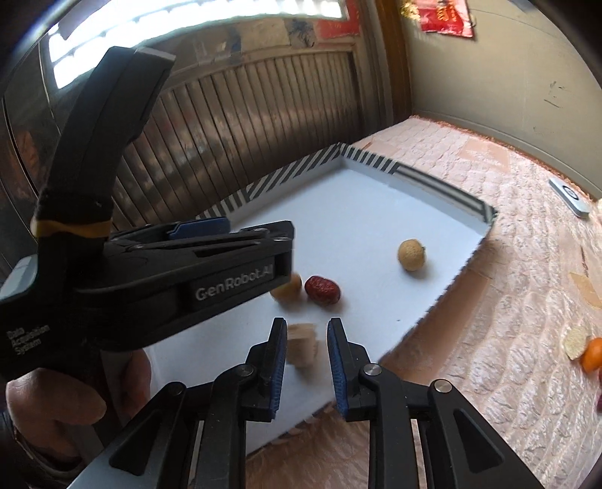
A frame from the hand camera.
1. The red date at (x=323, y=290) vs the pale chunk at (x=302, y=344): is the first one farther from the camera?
Yes.
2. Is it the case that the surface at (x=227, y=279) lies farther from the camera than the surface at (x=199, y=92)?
No.
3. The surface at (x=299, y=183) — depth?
Roughly 28.5 centimeters.
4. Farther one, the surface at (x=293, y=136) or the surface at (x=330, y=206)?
The surface at (x=293, y=136).
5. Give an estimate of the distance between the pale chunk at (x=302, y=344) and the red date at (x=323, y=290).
Roughly 5.2 centimeters.
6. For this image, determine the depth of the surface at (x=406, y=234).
Roughly 20.0 centimeters.
